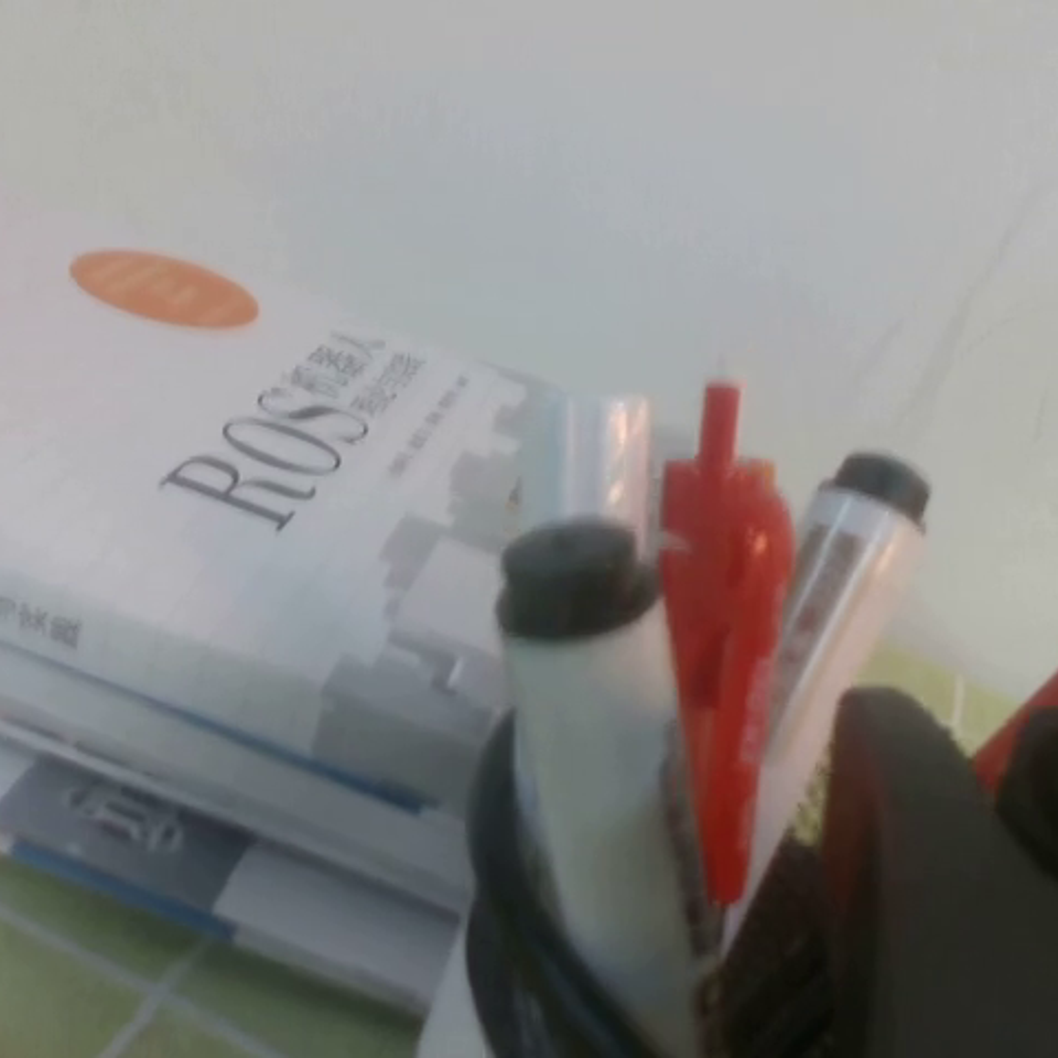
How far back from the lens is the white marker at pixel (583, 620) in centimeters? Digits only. 12.0
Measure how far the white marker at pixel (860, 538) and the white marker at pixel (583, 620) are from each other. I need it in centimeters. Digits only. 7.4
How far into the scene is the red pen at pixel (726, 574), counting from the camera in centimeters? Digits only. 14.7
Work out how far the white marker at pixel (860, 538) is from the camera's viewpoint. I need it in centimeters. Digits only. 18.0
